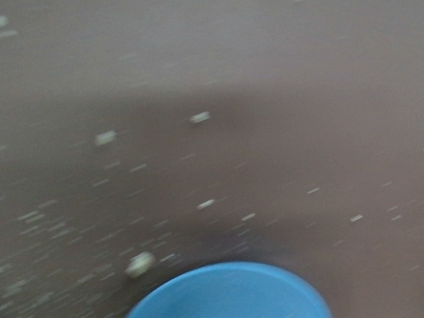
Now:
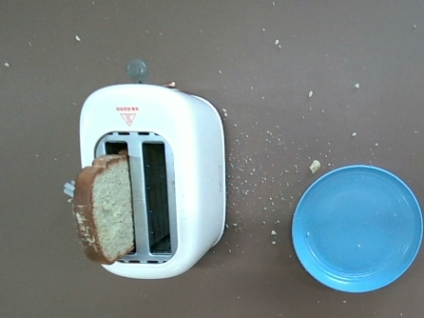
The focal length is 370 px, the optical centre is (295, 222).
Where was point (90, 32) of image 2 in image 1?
out of view
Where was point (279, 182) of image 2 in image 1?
[76, 297]
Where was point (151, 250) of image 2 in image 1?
out of view
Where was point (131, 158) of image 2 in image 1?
out of view
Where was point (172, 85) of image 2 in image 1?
out of view
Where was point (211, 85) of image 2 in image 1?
out of view
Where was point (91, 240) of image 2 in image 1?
out of view
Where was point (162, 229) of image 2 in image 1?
out of view
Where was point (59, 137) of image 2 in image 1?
out of view
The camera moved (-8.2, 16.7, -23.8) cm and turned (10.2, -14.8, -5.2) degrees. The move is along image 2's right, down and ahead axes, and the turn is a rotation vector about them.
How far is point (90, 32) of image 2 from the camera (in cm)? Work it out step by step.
Match in image 1: out of view, so can't triangulate
Estimated depth ≈ 52.3 cm
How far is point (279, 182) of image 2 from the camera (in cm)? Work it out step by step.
Match in image 1: (76, 297)
Lens distortion: small
Without the rotation = (76, 297) rotated by (-10.2, 14.8, 5.2) degrees = (175, 341)
Disparity in y = 341 − 182 = 159 px
Pixels from centre = 341 − 222 = 119 px
Depth = (focal length × move down − pixels from centre × move ahead) ÷ disparity = (370 × 16.7 − 119 × (-23.8)) ÷ 159 = (6179 − (-2832.2)) ÷ 159 = 9011.2 ÷ 159 = 56.7 cm
